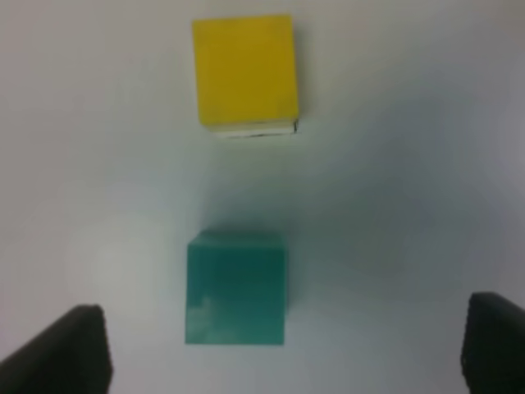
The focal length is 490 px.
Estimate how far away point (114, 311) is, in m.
0.23
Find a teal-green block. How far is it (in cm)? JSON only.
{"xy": [235, 286], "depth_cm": 19.3}
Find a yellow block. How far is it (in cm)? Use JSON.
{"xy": [244, 72], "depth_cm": 19.3}
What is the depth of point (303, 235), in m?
0.23
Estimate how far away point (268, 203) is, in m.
0.23
